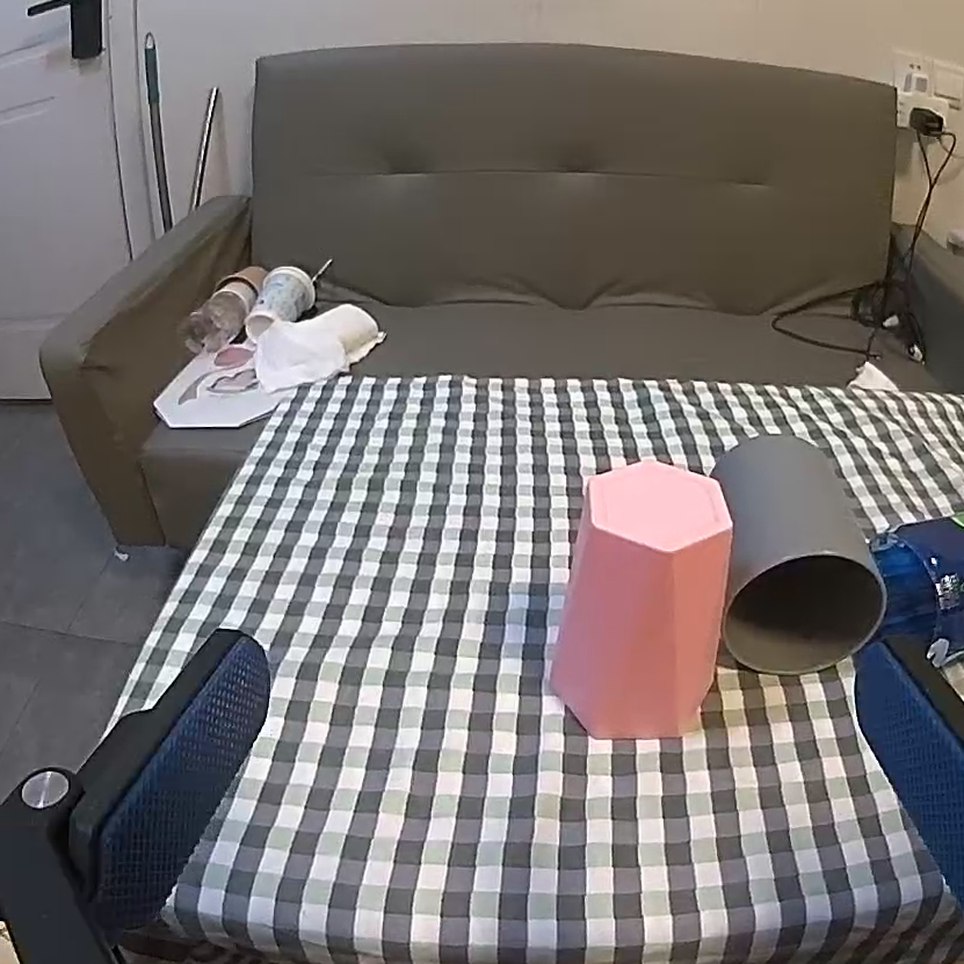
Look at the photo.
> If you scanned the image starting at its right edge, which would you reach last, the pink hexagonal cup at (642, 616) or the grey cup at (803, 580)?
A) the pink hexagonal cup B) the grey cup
A) the pink hexagonal cup
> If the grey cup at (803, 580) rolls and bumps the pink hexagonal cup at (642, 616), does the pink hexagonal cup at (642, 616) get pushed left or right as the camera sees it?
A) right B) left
B) left
